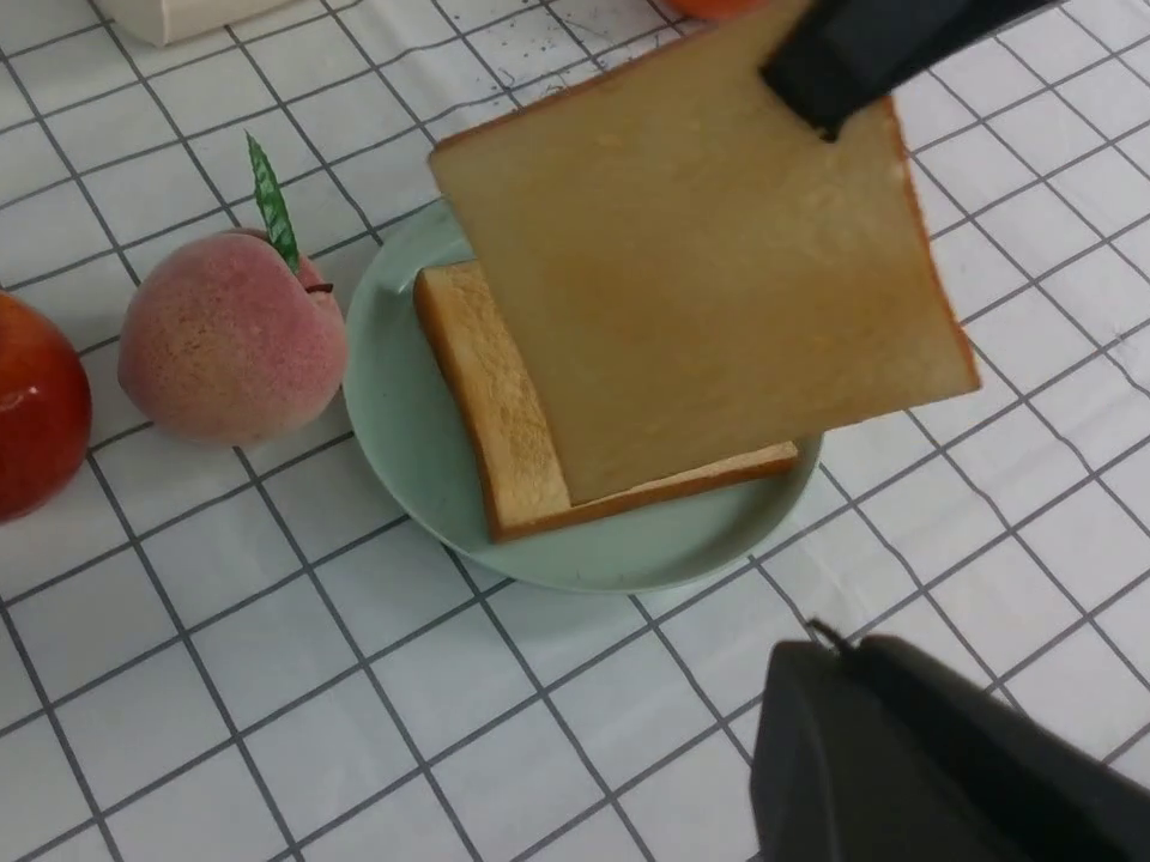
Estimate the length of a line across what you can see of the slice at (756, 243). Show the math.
Actual span ≈ 10.7 cm
Endpoints: (517, 346), (909, 178)
Apparent span = sqrt((909 - 517)^2 + (346 - 178)^2) = 426 px
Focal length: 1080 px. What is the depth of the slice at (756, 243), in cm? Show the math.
Depth = focal length * actual span / apparent span = 1080 * 10.7 / 426 = 27.1 cm
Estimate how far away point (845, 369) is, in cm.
27.9
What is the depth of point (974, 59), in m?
0.58
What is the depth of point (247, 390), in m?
0.36
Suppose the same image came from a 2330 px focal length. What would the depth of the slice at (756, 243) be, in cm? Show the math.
Depth = focal length * actual span / apparent span = 2330 * 10.7 / 426 = 58.5 cm
